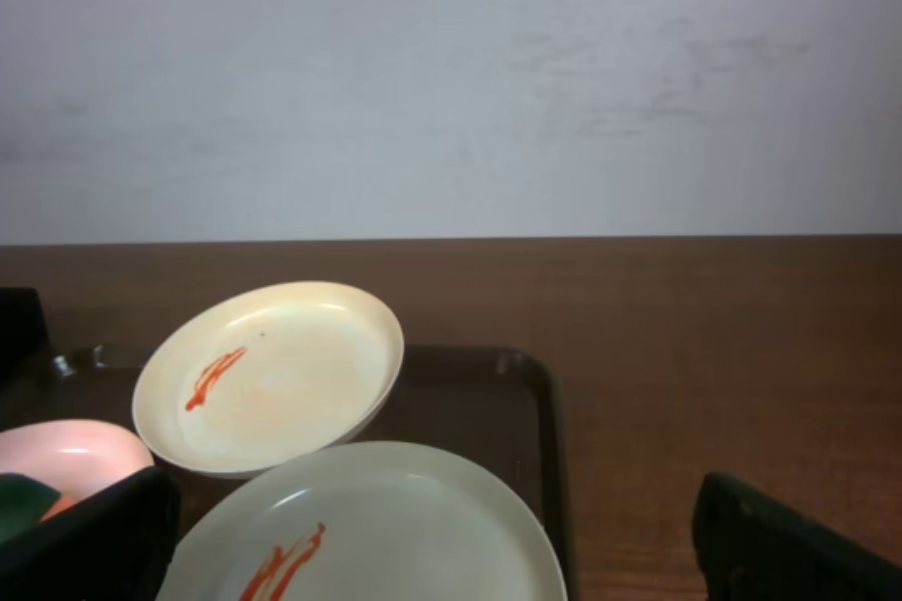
Determine whether the brown tray located at (480, 413) or the back plate located at (273, 376) is closer to the gripper's fingertip.
A: the brown tray
B: the back plate
A: the brown tray
